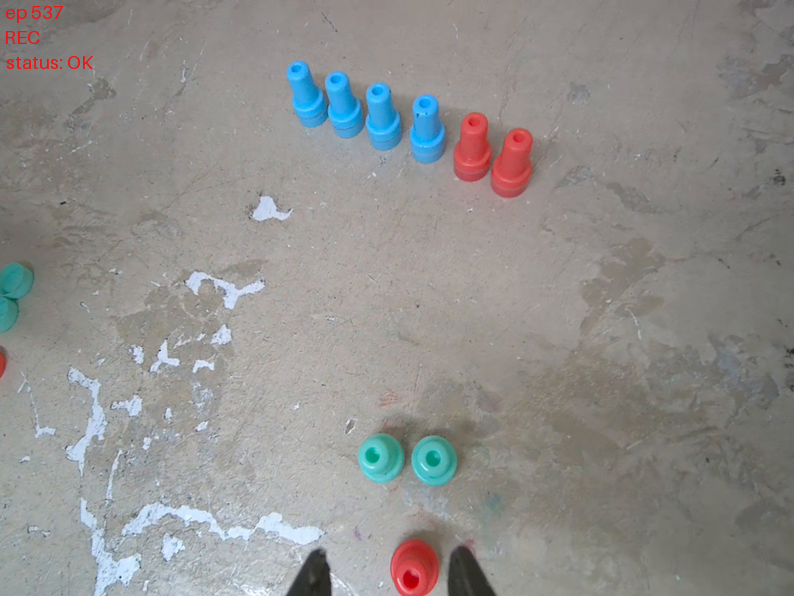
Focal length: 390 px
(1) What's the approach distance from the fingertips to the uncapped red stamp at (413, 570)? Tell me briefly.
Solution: Roughly 6.3 centimeters.
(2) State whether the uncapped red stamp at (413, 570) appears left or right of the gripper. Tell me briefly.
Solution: Right, I think.
